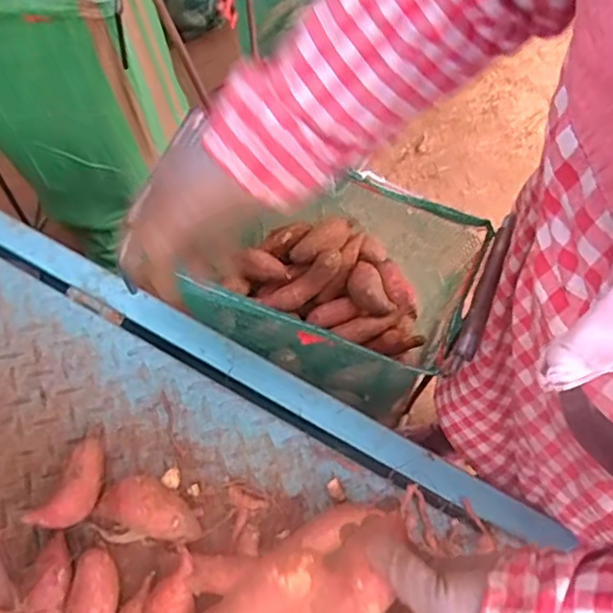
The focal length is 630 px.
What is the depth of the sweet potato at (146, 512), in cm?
61.9
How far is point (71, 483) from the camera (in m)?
0.601
